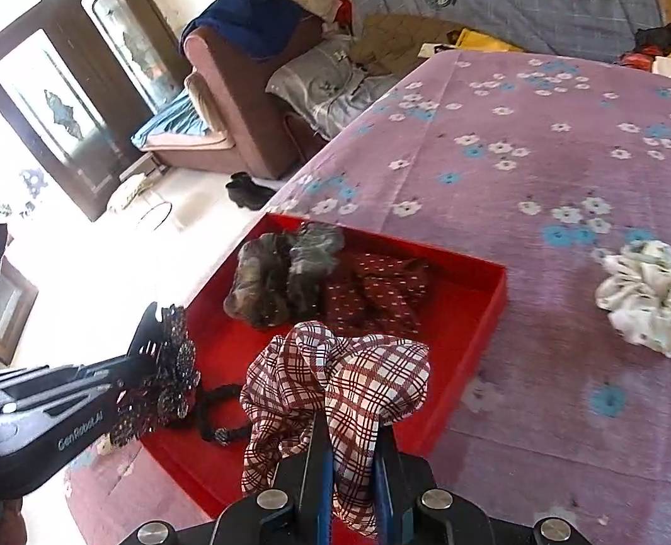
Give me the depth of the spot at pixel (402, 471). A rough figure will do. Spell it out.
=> Eight centimetres
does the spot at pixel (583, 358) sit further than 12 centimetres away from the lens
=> Yep
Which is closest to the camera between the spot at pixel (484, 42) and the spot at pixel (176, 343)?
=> The spot at pixel (176, 343)
